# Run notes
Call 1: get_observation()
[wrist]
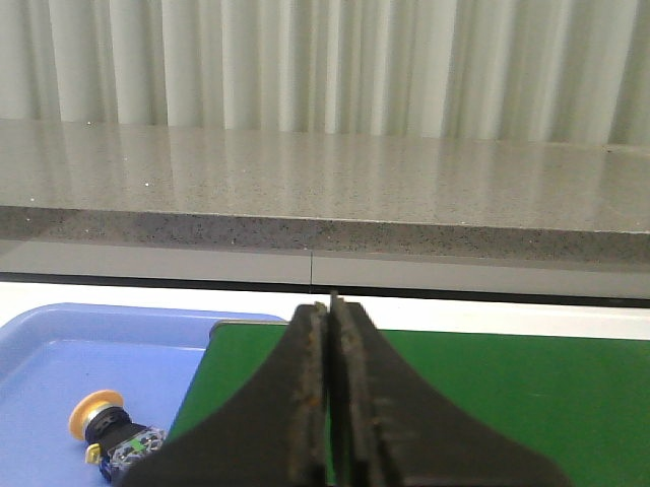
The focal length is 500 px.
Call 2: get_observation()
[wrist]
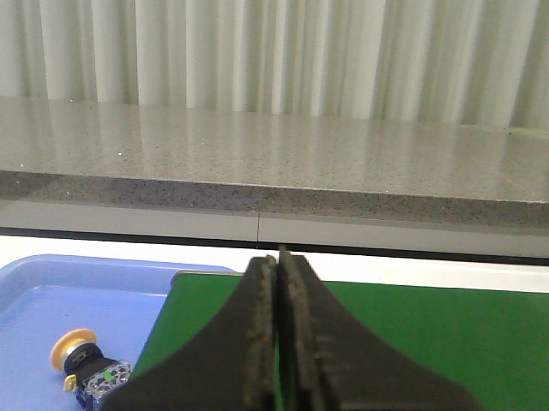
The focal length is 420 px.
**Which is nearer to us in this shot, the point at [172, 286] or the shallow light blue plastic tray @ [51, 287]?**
the point at [172, 286]

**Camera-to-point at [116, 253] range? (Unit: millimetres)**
approx. 555 mm

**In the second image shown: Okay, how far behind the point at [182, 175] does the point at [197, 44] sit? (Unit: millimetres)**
approx. 427 mm

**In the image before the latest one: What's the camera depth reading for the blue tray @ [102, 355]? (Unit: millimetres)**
approx. 455 mm

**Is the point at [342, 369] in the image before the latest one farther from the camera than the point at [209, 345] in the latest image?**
yes

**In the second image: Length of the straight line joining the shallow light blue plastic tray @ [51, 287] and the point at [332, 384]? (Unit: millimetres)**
approx. 488 mm

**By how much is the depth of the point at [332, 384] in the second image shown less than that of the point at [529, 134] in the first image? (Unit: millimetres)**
968 mm

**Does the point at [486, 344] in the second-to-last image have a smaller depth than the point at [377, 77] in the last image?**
yes

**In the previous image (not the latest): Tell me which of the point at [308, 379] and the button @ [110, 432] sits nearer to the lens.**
the point at [308, 379]

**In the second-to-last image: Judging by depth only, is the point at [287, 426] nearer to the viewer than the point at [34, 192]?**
yes

